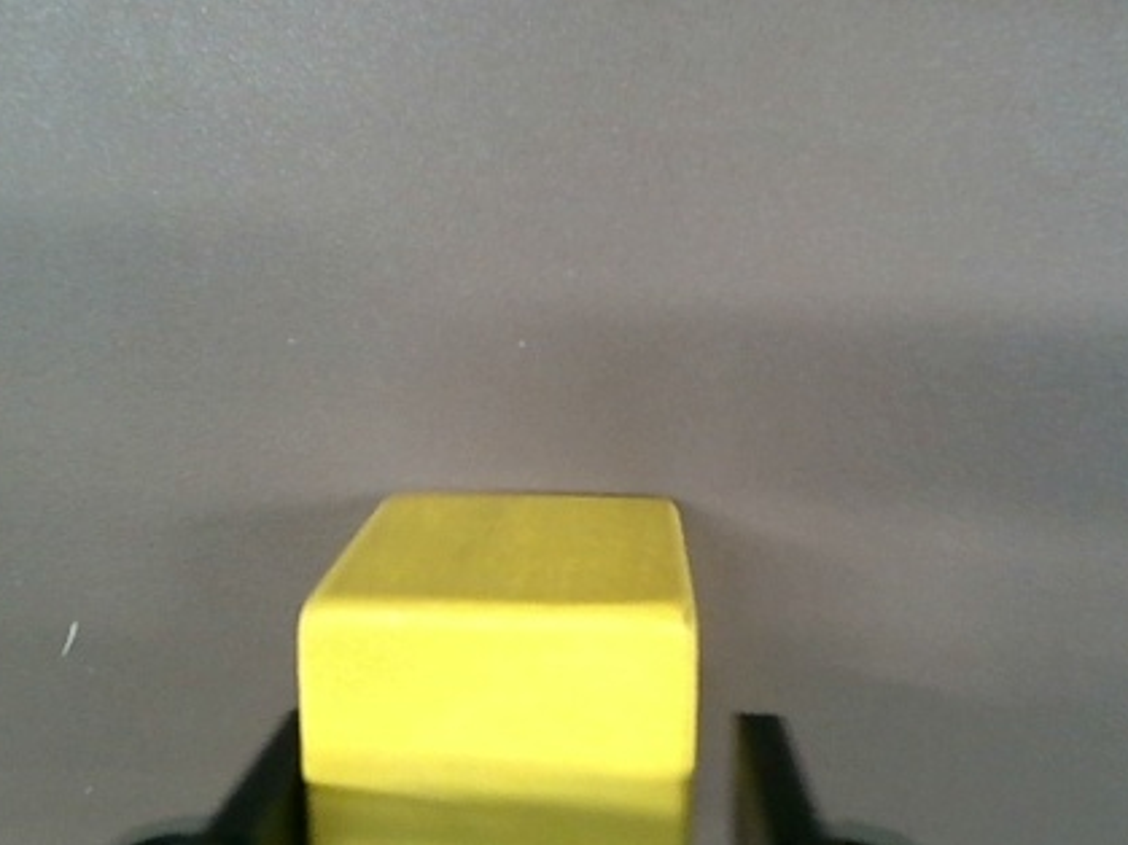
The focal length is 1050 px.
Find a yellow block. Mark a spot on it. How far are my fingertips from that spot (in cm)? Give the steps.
Where the fingertips would meet: pixel (544, 768), depth ≈ 16.4 cm
Yellow block: pixel (494, 641), depth ≈ 12.9 cm
Forward = object depth - fingertip depth = 12.9 - 16.4 = -3.5 cm
Right of the fingertips ≈ -0.4 cm
Down from the fingertips ≈ -2.9 cm
Total distance = √(forward² + right² + down²) = √((-3.5)² + (-0.4)² + (-2.9)²) = 4.6 cm
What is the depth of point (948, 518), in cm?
17.7
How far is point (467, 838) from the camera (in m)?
0.132
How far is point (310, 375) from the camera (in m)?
0.173
